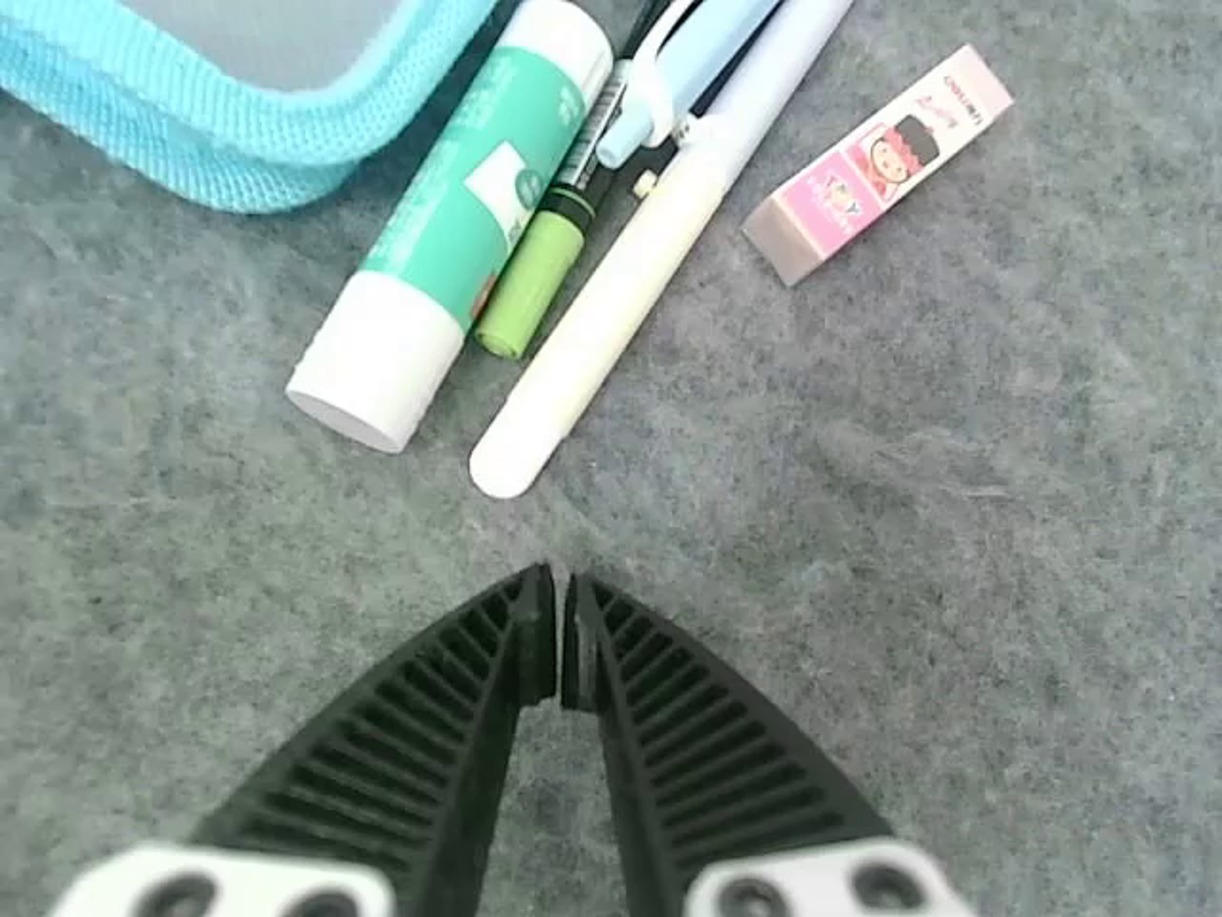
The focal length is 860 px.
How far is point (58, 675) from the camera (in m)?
0.128
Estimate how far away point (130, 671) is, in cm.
13.0
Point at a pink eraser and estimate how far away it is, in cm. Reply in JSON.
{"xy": [879, 161], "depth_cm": 16.5}
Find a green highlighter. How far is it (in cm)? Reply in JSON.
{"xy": [545, 268], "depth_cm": 15.1}
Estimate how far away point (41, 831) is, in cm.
12.3
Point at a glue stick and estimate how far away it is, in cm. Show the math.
Position in the image: (461, 230)
Endpoints: (406, 190), (513, 250)
Span in the image = sqrt((513 - 406)**2 + (250 - 190)**2) = 123 px
Real span ~ 1.9 cm
Distance = focal length * real span / span in the image = 860 * 1.9 / 123 = 13.3 cm
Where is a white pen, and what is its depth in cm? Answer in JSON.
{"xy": [650, 251], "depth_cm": 15.4}
